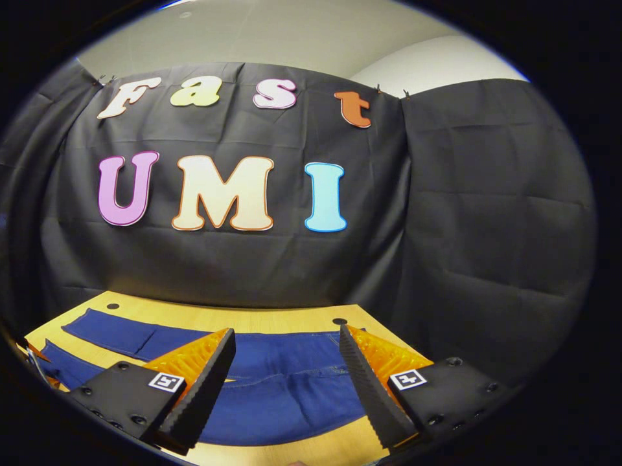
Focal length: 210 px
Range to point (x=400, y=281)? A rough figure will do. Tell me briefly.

I'd estimate 978 mm.

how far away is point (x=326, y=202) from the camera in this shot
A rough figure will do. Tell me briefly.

The depth is 790 mm.

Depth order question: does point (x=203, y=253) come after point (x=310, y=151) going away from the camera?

no

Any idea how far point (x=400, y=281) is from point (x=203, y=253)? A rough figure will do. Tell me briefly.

Somewhere around 926 mm.

